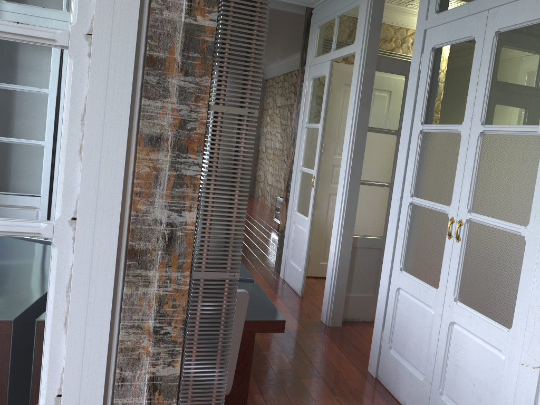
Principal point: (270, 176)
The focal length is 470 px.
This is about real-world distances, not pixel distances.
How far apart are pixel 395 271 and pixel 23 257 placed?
2272 mm

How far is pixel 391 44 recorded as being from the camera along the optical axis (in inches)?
196

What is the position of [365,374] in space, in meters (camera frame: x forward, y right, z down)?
(3.00, 0.61, 1.27)

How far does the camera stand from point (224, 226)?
112cm

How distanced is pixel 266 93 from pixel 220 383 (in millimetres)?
10002

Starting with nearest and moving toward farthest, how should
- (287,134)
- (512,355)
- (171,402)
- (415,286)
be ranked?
(171,402) < (512,355) < (415,286) < (287,134)

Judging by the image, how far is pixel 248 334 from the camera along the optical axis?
2.44 m

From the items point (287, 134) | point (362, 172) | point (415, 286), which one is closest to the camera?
point (415, 286)

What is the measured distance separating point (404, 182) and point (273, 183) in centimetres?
688

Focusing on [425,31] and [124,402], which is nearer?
[124,402]

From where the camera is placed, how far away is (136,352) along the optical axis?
1.12 m

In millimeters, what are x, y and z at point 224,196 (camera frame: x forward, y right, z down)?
(1114, -109, 48)

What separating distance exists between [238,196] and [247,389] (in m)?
1.72

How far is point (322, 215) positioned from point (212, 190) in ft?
12.9

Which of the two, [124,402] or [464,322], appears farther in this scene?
[464,322]

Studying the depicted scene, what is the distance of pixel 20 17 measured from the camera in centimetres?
101

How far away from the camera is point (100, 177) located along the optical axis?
3.50 feet

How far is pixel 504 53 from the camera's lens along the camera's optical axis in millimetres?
2187

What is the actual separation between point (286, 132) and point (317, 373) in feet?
21.7

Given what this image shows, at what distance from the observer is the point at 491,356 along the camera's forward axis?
2090mm

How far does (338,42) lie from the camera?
405 centimetres

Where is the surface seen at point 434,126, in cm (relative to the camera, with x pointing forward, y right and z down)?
(263, 92, -28)

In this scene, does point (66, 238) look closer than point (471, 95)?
Yes
